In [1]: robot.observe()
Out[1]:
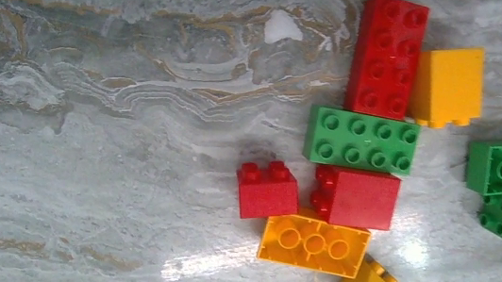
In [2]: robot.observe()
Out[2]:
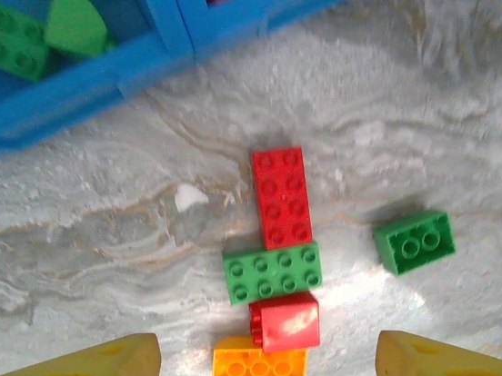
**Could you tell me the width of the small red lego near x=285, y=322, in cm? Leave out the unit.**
4.6

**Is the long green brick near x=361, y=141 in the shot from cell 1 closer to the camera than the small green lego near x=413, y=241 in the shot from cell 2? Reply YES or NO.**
YES

